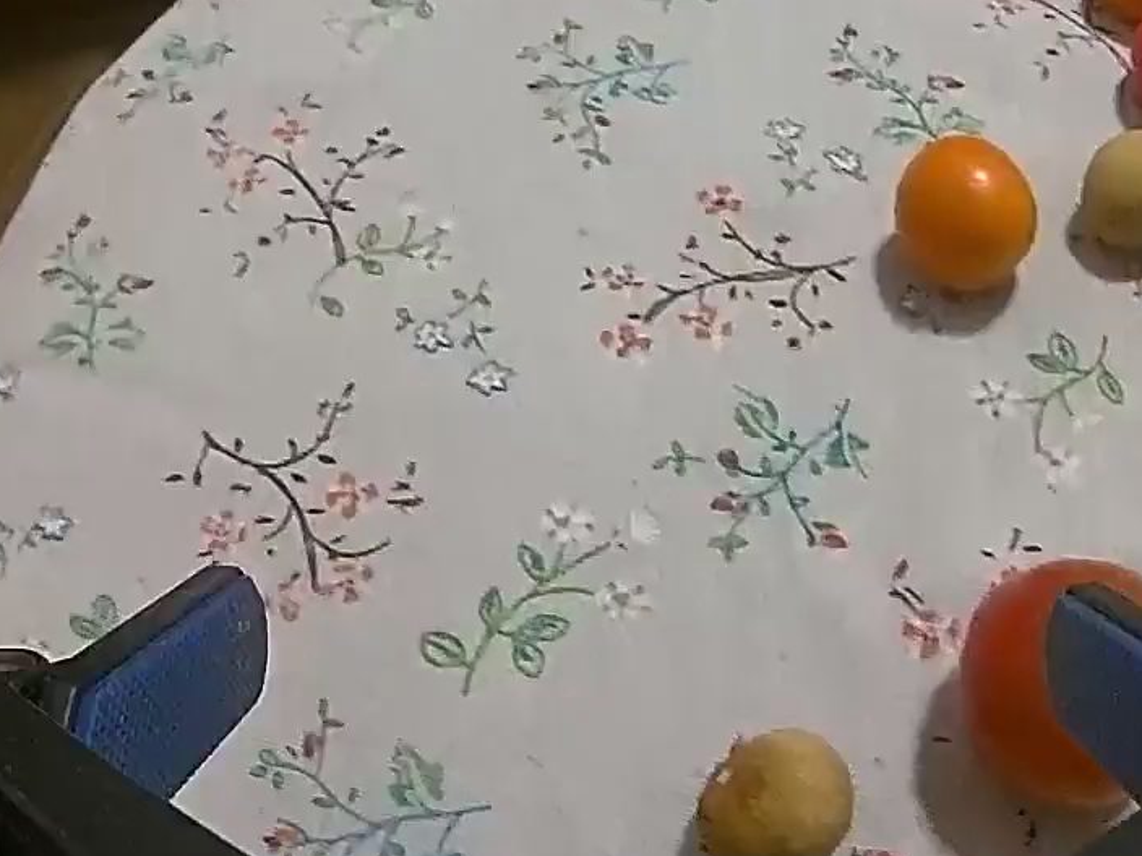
If the small orange located at <959, 209> were shoved sideways into the small yellow fruit located at <1139, 188>, which side of the small orange located at <959, 209> would take the hit, left or right, as the camera sees it? Answer: Right
If this photo were printed as a transparency, would the small yellow fruit located at <1139, 188> appear on the right or left when viewed face-down? Answer: Left
Suppose the small orange located at <959, 209> moved straight down the image without any sideways drift. Would it end up in the right half of the frame? Answer: Yes
